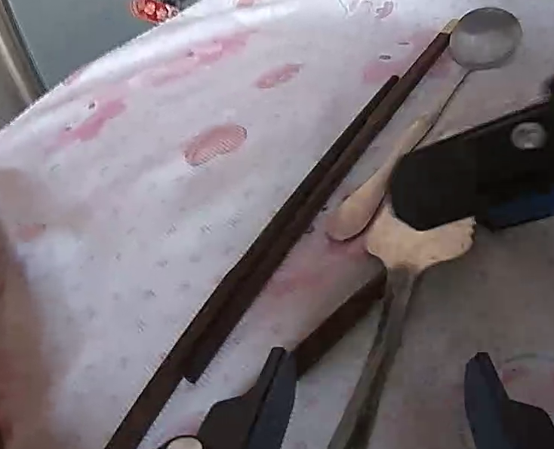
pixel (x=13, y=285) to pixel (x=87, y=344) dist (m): 0.065
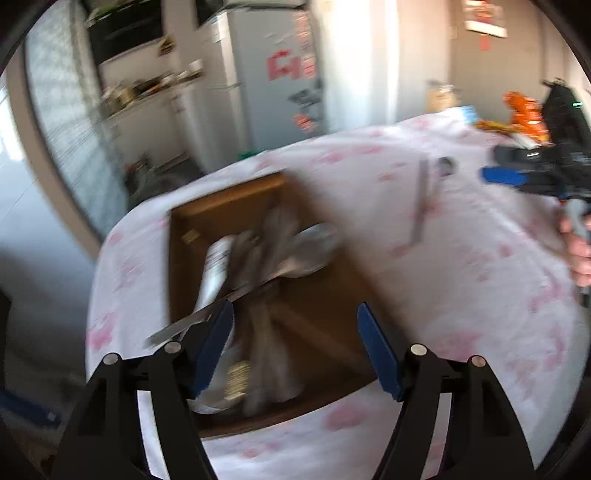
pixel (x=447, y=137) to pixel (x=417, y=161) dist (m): 0.103
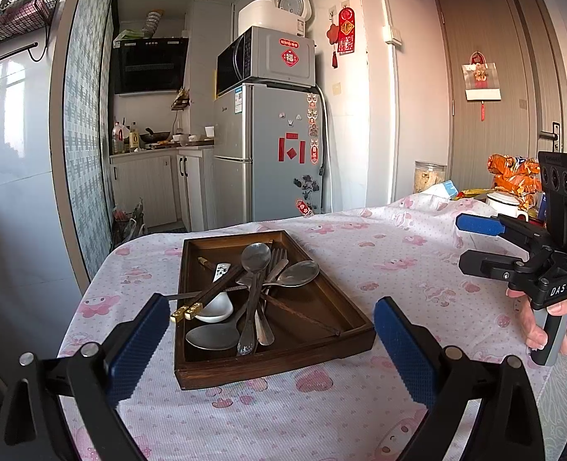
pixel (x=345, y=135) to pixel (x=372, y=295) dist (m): 0.916
